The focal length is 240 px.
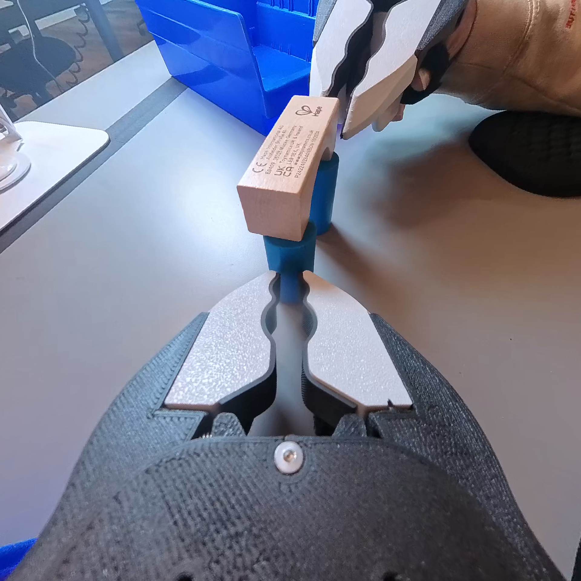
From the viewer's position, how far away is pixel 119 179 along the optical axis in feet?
0.866

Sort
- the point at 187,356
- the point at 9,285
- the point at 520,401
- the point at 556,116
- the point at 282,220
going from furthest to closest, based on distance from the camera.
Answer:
the point at 556,116, the point at 9,285, the point at 520,401, the point at 282,220, the point at 187,356

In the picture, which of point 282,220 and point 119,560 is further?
point 282,220

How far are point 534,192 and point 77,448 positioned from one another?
0.398 metres

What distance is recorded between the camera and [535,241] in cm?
19.7

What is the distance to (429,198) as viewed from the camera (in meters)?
0.228

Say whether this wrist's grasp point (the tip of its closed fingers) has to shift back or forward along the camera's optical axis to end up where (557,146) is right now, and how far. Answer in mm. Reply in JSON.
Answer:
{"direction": "forward", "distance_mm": 82}

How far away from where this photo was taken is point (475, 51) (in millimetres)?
208

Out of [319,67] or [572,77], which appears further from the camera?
[572,77]

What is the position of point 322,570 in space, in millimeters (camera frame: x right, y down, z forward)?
(5, 42, 37)

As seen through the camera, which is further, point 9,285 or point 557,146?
point 557,146

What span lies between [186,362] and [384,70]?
19.3 cm

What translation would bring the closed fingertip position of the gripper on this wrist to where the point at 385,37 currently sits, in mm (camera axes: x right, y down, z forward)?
(59, -147, 6)

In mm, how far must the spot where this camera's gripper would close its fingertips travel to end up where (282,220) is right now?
37

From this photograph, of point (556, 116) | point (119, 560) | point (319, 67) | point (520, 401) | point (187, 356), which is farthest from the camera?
point (556, 116)

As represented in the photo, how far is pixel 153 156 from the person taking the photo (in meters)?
0.284

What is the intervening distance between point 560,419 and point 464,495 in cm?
15.0

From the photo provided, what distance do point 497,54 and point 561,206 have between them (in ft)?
0.468

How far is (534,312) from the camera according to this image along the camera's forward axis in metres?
0.166

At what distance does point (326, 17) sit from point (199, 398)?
0.789ft

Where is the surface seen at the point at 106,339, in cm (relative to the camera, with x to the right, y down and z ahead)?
(-12.8, 3.4, 17.0)

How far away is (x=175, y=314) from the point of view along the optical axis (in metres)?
0.178

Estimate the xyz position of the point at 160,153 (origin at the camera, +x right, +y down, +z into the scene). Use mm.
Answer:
(-152, -160, 286)

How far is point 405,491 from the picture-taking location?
4.5cm

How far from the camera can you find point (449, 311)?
6.68 inches

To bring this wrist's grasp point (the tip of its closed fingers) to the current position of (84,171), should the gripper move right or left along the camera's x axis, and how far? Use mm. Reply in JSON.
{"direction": "left", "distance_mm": 231}

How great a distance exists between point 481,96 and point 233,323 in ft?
1.086
